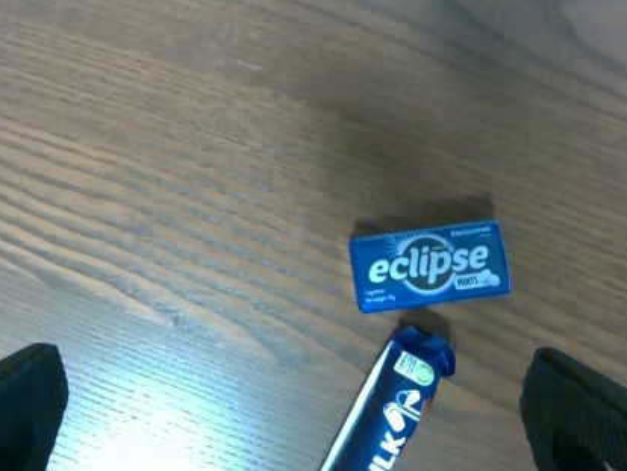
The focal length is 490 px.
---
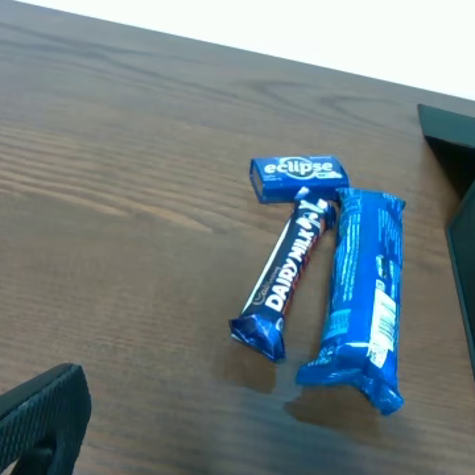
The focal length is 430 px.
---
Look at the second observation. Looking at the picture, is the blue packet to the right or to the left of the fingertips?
right

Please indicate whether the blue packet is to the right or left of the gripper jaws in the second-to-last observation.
right

